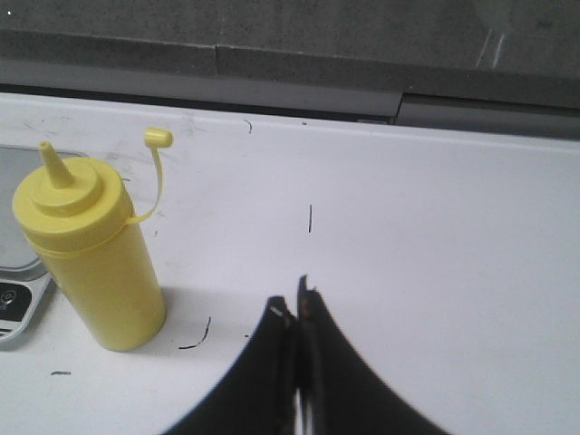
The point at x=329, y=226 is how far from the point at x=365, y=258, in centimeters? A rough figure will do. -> 5
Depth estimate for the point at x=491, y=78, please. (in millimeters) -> 484
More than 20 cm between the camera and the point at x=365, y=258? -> yes
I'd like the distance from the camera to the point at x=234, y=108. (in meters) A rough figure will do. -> 0.57
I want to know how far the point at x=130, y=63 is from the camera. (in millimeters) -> 512
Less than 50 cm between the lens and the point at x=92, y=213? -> yes
